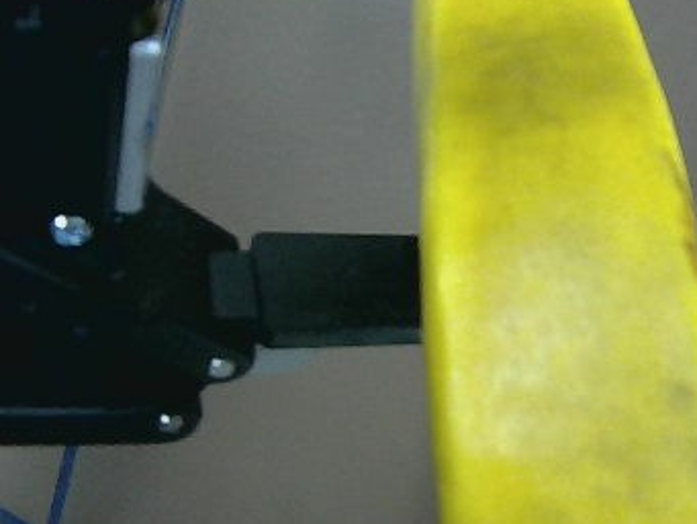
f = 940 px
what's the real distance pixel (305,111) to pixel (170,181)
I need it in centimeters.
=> about 9.4 cm
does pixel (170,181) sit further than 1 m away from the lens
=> no
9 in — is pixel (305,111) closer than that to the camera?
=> no
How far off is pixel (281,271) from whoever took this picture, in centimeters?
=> about 17.8 cm
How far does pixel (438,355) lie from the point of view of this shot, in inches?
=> about 4.6 in
